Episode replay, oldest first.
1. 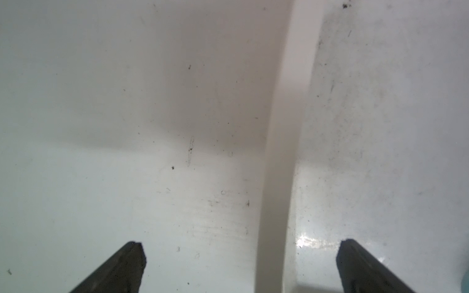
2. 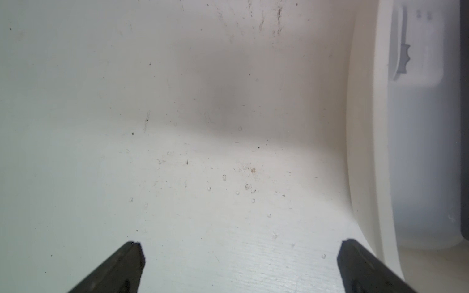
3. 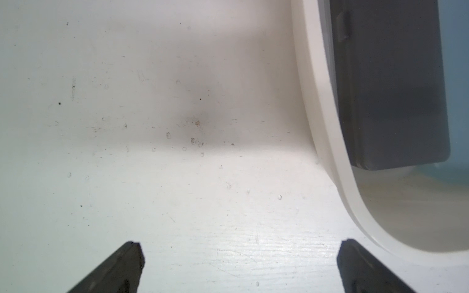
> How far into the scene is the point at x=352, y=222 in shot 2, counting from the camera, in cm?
19.2 cm
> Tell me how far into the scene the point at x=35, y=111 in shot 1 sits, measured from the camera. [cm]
14.5 cm
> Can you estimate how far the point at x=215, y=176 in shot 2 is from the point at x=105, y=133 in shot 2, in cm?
10.9 cm
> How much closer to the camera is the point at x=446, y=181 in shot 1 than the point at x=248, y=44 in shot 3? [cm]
5.0 cm
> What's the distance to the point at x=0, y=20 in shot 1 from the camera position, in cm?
13.5 cm
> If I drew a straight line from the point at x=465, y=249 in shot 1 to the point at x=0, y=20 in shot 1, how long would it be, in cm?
34.1 cm
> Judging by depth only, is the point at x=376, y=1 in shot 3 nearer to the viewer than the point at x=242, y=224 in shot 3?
yes
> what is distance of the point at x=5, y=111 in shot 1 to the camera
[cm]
14.6 cm
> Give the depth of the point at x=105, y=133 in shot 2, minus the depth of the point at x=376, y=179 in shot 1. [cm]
6.3 cm
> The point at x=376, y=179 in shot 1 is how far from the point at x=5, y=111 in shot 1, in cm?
25.5 cm
